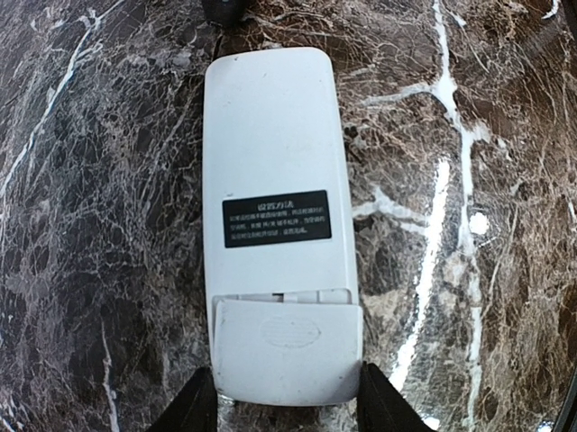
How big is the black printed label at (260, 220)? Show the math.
Real size ≈ 3.6 cm
Endpoints: (224, 224), (329, 214)
Size in pixels = √((329 − 224)² + (224 − 214)²) = 105 px
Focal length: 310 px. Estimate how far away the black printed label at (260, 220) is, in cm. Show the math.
Distance from the camera = focal length × real size ÷ size in pixels = 310 × 3.6 ÷ 105 = 10.6 cm
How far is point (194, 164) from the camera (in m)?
0.13
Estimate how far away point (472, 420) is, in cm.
10.2
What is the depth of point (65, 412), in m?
0.12
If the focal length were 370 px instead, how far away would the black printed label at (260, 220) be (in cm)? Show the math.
Distance from the camera = focal length × real size ÷ size in pixels = 370 × 3.6 ÷ 105 = 12.7 cm
